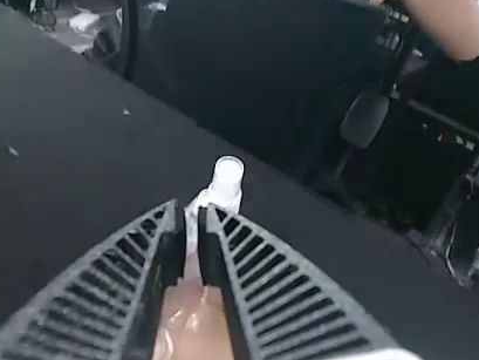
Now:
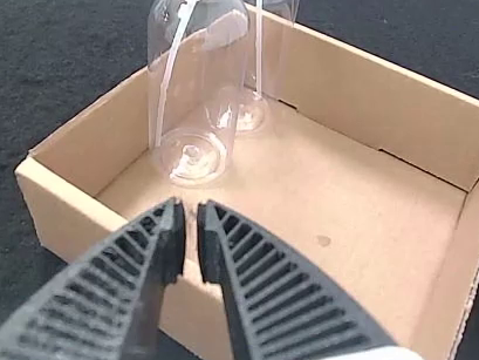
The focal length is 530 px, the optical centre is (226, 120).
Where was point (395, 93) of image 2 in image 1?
hidden
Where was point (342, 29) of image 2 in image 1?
hidden
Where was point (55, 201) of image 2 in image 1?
out of view
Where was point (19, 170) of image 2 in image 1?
hidden
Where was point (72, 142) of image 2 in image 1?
hidden
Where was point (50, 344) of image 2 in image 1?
on the gripper
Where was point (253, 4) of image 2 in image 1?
hidden
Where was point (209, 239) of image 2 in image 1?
on the gripper
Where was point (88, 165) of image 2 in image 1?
hidden
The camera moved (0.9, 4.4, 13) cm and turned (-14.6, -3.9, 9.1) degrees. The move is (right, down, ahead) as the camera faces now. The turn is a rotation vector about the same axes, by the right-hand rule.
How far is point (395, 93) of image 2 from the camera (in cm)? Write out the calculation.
In image 1: hidden, so can't triangulate
Estimated depth ≈ 25.7 cm
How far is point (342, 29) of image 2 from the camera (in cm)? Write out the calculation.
In image 1: hidden, so can't triangulate
Estimated depth ≈ 36.6 cm
